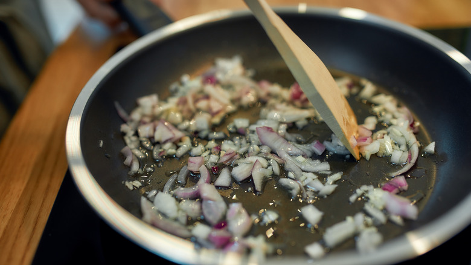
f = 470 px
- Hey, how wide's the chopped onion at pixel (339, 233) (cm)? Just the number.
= 1.1
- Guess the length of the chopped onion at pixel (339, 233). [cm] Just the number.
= 1.9
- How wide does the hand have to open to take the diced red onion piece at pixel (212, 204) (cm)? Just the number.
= 1.4
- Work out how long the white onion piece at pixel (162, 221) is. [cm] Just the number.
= 3.3
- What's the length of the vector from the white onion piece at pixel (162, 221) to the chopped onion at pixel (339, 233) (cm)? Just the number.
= 10.1
